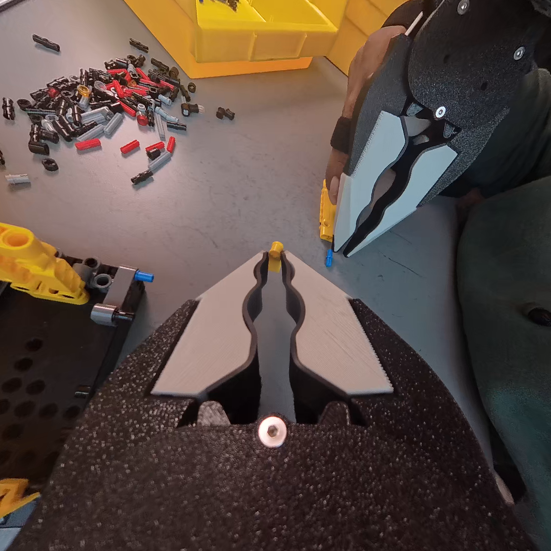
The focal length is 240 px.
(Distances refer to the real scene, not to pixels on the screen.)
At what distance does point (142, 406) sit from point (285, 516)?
0.134ft

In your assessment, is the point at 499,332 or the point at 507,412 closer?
the point at 507,412

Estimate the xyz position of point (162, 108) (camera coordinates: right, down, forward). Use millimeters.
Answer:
(-102, -152, 223)

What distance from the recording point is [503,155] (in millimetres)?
282

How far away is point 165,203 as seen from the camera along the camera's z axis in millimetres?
185

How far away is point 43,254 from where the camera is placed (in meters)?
0.080

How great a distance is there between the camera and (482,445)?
0.190m

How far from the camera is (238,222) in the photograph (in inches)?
7.89

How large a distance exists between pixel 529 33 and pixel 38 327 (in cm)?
28.6

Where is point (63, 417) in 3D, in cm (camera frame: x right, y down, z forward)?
(-8.8, 5.9, 10.2)

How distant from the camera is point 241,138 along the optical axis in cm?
24.2

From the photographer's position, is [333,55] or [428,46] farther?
[333,55]

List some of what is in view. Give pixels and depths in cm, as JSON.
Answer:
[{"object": "small yellow connector", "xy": [275, 258], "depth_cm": 14.8}, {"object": "grey desk", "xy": [209, 193], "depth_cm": 20.2}]

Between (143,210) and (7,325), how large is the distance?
0.101 m

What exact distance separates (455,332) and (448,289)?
4.7 cm

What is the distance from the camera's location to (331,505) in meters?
0.042

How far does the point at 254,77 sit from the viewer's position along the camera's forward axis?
29.1cm

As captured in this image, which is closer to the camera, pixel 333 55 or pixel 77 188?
pixel 77 188
